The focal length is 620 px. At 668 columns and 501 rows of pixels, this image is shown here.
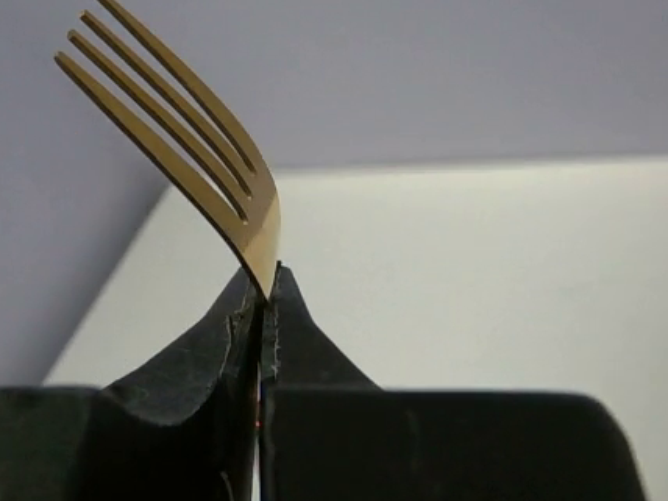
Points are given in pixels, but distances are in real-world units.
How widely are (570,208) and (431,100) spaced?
0.526 feet

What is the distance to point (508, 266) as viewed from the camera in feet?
1.795

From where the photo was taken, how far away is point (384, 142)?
0.663 m

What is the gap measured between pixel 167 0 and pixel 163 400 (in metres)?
0.618

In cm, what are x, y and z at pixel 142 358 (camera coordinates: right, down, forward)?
(-21.3, 11.9, 67.9)

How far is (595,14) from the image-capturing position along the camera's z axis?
1.518 ft

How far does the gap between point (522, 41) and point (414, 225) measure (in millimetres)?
202

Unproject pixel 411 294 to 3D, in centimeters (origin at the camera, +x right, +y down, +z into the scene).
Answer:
(7.0, 3.9, 57.4)

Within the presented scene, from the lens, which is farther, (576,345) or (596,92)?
(596,92)

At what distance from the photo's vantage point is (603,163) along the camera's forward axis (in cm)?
57.1

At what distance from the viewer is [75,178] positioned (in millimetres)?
817

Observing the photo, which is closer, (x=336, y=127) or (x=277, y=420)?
(x=277, y=420)

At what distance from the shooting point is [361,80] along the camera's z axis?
60.3cm

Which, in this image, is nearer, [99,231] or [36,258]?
[36,258]

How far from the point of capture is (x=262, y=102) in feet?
2.246

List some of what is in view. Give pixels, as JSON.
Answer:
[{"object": "gold fork", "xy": [184, 131]}]

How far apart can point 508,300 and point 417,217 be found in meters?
0.138

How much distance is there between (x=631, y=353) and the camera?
18.09 inches
